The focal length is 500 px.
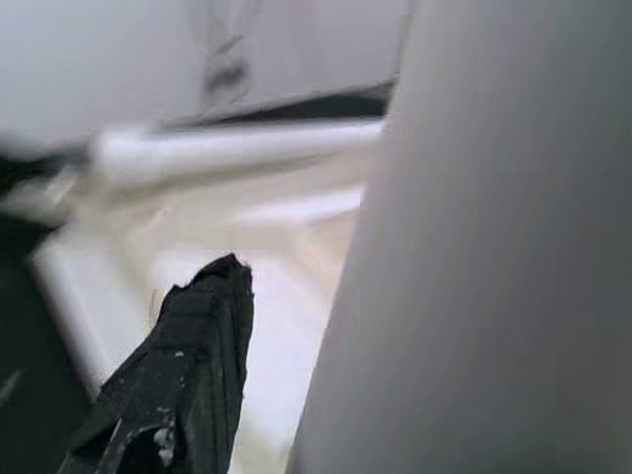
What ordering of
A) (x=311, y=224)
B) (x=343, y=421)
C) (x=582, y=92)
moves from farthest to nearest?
(x=311, y=224), (x=343, y=421), (x=582, y=92)

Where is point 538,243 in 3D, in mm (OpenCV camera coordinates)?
(23, 1, 50)

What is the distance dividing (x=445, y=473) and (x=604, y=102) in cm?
4.6

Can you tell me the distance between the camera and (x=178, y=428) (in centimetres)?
6.3

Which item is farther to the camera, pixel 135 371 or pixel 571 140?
pixel 135 371

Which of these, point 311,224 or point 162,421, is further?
point 311,224

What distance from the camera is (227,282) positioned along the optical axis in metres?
0.089

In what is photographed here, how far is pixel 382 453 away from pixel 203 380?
0.085 ft

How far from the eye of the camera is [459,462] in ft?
0.198

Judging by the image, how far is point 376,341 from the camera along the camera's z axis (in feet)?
0.201

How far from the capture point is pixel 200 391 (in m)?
0.068

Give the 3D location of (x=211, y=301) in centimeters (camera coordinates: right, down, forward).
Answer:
(-1.7, 1.1, 8.2)

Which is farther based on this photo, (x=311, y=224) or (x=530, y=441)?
(x=311, y=224)

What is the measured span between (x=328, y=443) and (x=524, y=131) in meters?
0.048

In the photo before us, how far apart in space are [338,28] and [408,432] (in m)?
0.881

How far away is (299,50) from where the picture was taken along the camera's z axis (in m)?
0.854

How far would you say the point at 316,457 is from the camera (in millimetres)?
70

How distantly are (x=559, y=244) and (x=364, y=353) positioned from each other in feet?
0.088

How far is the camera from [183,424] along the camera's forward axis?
0.206ft

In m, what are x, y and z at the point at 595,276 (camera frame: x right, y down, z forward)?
(0.028, 0.004, 0.049)

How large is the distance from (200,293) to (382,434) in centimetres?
3.9

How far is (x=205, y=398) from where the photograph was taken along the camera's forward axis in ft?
0.228

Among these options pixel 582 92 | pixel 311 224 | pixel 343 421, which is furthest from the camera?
pixel 311 224
